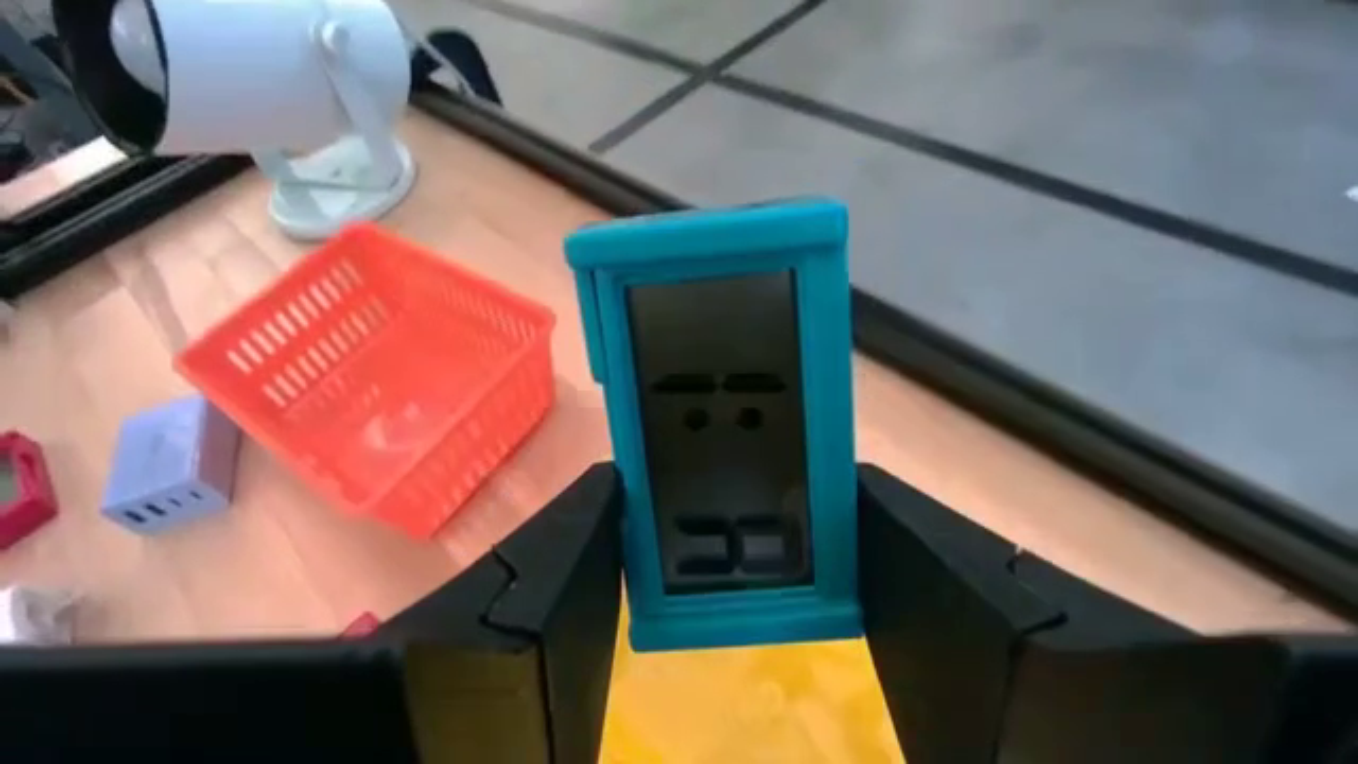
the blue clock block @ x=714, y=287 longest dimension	6.0 cm
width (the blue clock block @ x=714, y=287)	3.2 cm
